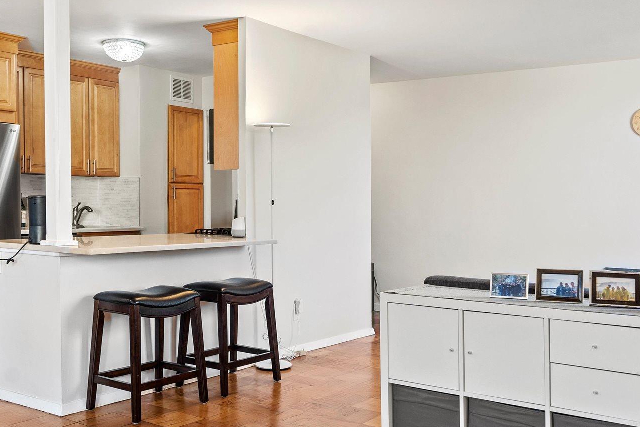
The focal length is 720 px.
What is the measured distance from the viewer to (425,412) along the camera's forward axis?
9.96 ft

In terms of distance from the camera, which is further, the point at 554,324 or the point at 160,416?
the point at 160,416

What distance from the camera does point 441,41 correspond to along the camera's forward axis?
19.9 ft

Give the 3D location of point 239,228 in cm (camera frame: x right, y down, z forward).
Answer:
(-59, 11, 525)

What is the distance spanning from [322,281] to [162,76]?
119 inches

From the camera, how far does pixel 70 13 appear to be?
5.07m

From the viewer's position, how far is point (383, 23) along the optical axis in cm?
543

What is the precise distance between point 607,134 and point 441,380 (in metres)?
4.80

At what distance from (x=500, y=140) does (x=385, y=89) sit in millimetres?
1543

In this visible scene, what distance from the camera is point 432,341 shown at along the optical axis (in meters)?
2.99

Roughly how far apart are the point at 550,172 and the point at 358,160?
217 centimetres

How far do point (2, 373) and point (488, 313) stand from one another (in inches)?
122

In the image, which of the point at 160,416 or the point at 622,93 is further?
the point at 622,93

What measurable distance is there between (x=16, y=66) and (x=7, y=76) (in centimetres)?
14

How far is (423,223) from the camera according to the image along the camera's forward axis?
8.08m

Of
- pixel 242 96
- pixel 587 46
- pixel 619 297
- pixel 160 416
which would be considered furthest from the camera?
pixel 587 46

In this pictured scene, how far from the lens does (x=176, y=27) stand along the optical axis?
18.5 feet

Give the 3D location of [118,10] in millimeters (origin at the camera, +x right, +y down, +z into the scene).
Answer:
(-1430, -1436, 5131)

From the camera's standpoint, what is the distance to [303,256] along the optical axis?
5.79 meters

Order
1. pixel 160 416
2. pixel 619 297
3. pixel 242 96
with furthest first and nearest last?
1. pixel 242 96
2. pixel 160 416
3. pixel 619 297

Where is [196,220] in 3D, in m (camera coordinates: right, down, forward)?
(-1.36, 0.08, 7.92)

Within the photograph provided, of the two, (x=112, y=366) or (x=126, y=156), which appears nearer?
(x=112, y=366)

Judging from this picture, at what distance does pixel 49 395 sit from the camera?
4104mm
